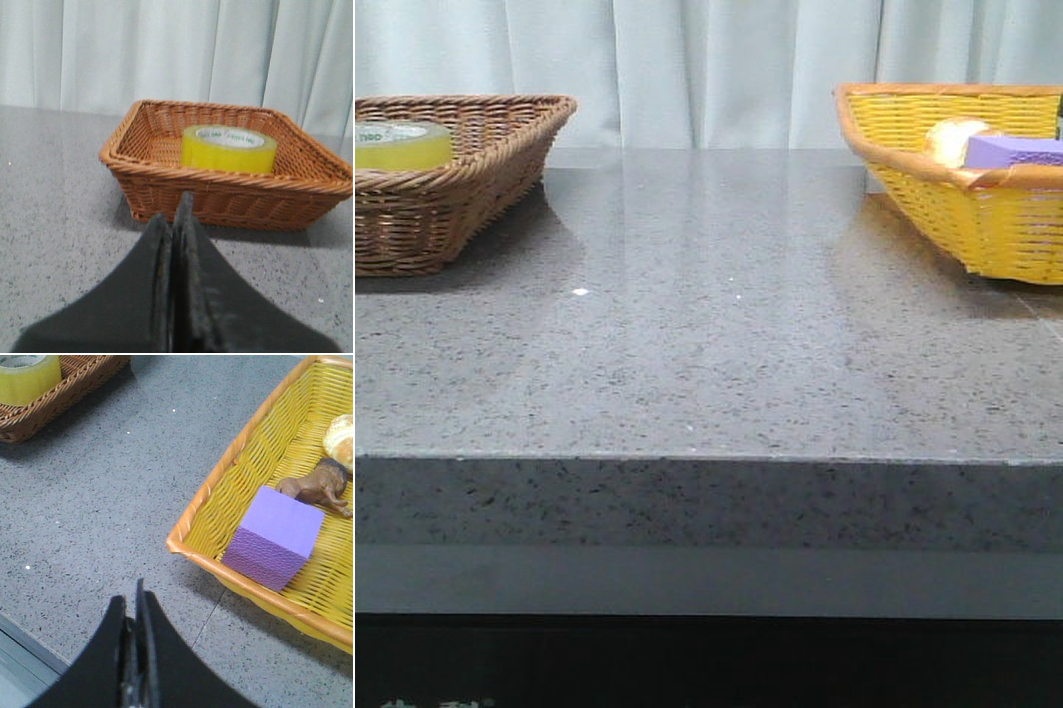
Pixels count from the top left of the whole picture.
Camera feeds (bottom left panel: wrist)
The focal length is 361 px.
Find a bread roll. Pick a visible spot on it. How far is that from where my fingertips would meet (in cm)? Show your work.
Where the fingertips would meet: at (136, 622), depth ≈ 11.7 cm
Bread roll: at (348, 433), depth ≈ 41.9 cm
Ahead = object depth - fingertip depth = 41.9 - 11.7 = 30.2 cm
Right of the fingertips ≈ 25.1 cm
Down from the fingertips ≈ -13.5 cm
Distance = √(ahead² + right² + down²) = √(30.2² + 25.1² + (-13.5)²) = 41.5 cm
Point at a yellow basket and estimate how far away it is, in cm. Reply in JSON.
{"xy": [218, 501], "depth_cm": 35.7}
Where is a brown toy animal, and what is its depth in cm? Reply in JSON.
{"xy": [316, 484], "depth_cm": 39.3}
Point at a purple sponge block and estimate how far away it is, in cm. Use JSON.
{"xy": [274, 538], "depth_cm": 30.1}
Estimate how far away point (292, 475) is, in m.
0.437
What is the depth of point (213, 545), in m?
0.351
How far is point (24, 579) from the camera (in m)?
0.358
